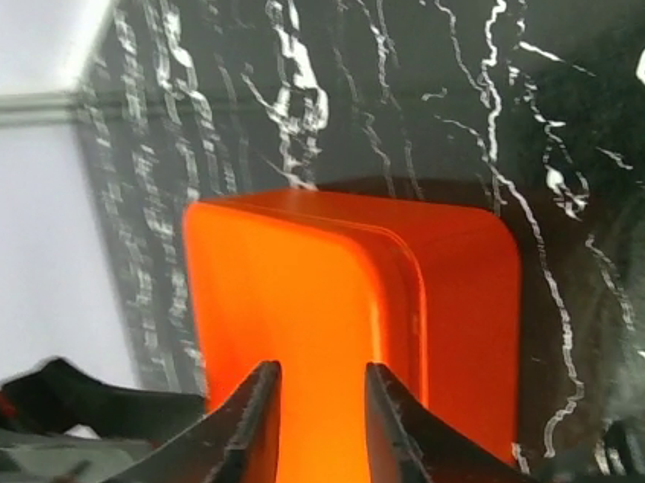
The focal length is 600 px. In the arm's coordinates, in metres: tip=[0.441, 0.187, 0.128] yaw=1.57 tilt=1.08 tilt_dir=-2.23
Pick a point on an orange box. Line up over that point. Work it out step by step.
Orange box: pixel (444, 308)
Going straight down, the gripper lands at: (589, 298)
Error right in the picture ~ -0.029 m
Error up in the picture ~ -0.003 m
Picture right, in the arm's axes = (cos(yaw), sin(yaw)) = (cos(1.57), sin(1.57)) = (0.001, 1.000)
Picture up, in the arm's axes = (-sin(yaw), cos(yaw)) = (-1.000, 0.001)
Move = error right * picture right + error up * picture up = -0.029 * (0.001, 1.000) + (-0.003) * (-1.000, 0.001) = (0.003, -0.029) m
Goal = tip + move = (0.441, 0.187) + (0.003, -0.029) = (0.444, 0.158) m
Distance to move = sqrt(0.003**2 + (-0.029)**2) = 0.029 m
Lined up before moving (within 0.02 m)? 0.029 >= 0.02, so no
